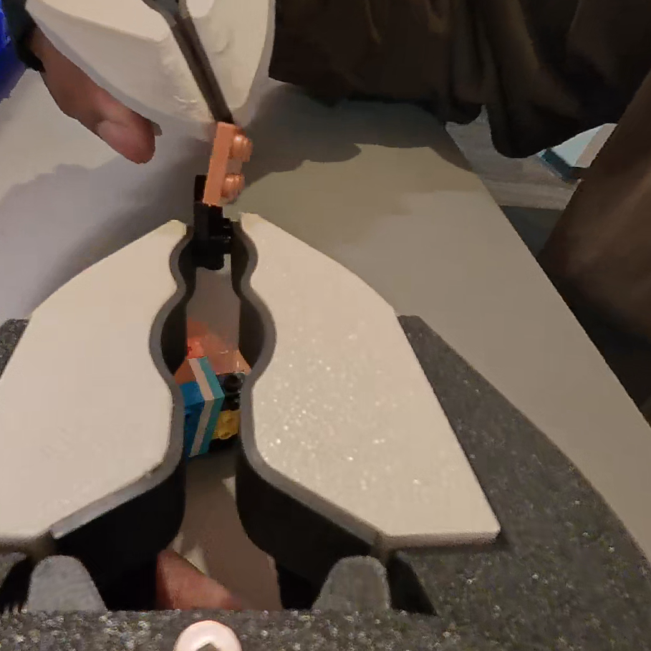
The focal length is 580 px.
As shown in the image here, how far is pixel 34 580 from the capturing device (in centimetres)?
5.7

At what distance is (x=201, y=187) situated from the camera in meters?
0.127

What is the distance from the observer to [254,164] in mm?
328

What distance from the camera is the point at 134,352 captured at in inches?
3.33

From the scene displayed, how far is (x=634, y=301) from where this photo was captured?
0.315 metres

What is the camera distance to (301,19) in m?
0.309
